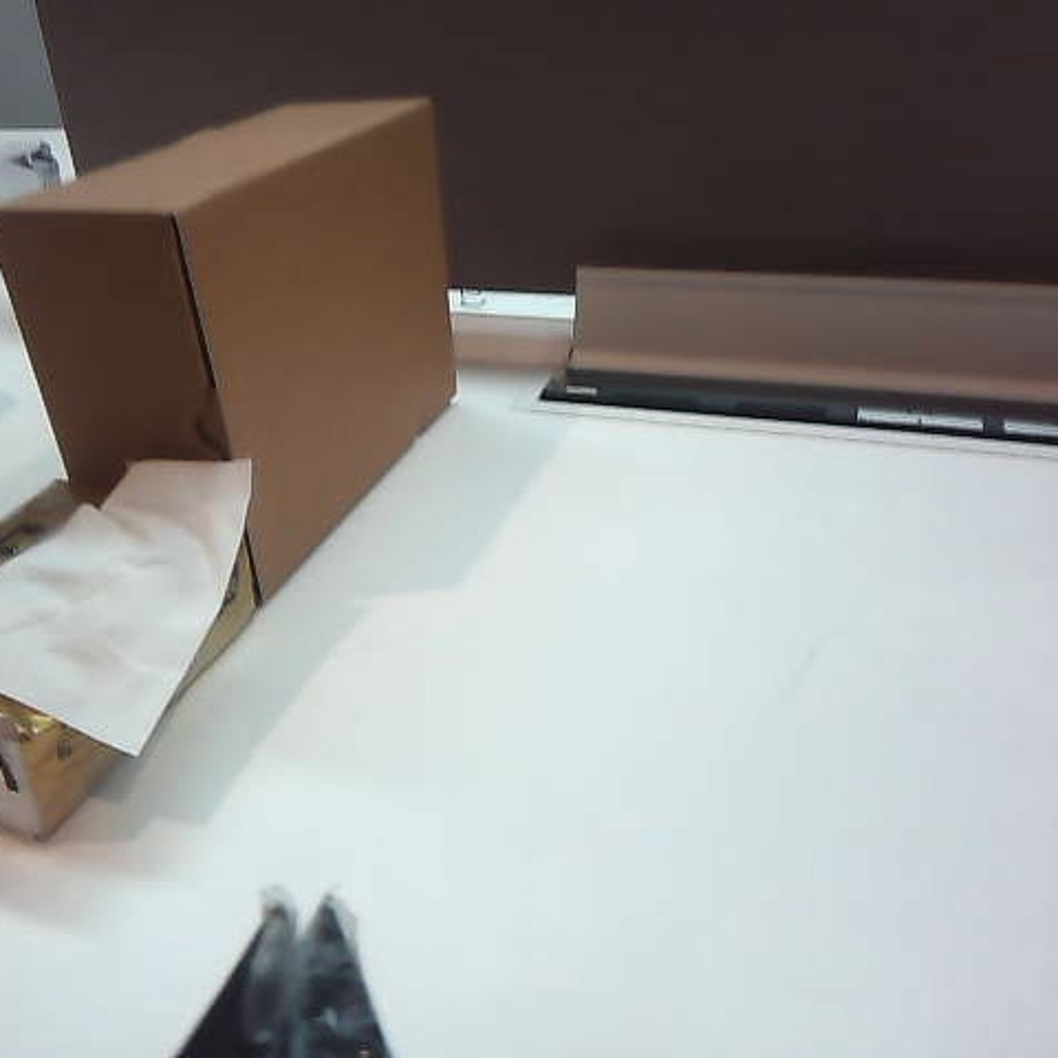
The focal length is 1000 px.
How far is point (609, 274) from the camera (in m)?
0.654
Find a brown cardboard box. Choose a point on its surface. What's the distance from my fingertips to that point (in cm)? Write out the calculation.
Where the fingertips would meet: pixel (309, 916), depth ~ 9.6 cm
Brown cardboard box: pixel (225, 296), depth ~ 38.5 cm
Ahead = object depth - fingertip depth = 38.5 - 9.6 = 28.9 cm
Right of the fingertips ~ -5.9 cm
Down from the fingertips ~ -12.5 cm
Straight-line distance = sqrt(ahead**2 + right**2 + down**2) = sqrt(28.9**2 + (-5.9)**2 + (-12.5)**2) = 32.0 cm
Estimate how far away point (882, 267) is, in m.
0.627
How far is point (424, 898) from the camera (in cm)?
30.5
